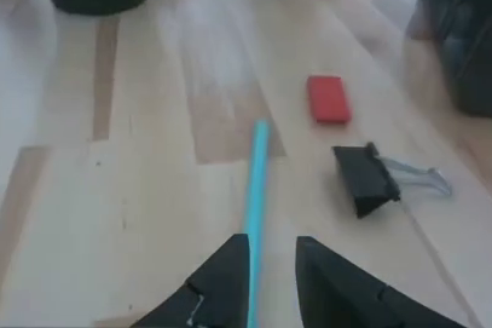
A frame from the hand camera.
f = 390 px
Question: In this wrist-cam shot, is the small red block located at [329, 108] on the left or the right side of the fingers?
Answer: right

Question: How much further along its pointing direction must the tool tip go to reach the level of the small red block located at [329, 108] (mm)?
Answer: roughly 124 millimeters

